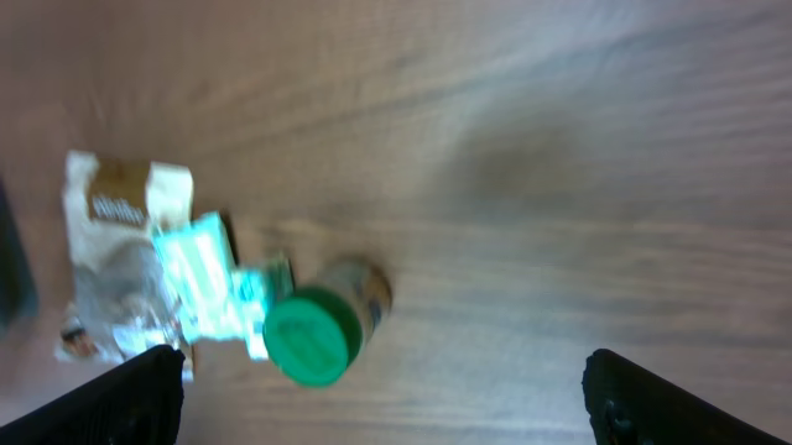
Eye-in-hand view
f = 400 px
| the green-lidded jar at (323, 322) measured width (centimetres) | 5.9 |
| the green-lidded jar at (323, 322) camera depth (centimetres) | 26.0 |
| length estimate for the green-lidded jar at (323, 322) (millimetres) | 102 |
